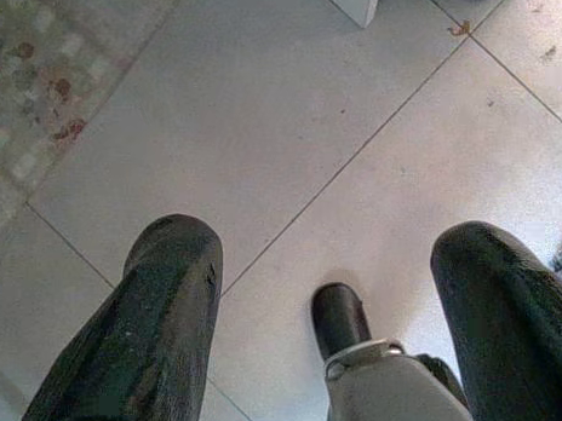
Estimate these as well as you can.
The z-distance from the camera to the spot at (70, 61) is 68.8 cm.
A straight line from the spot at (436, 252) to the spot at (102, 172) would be 64.6 cm long.
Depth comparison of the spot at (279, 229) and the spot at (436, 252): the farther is the spot at (279, 229).
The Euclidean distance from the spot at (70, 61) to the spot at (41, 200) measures 19.6 cm.
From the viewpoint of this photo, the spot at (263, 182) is 65.7 cm away.
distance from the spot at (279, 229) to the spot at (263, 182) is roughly 6.6 cm
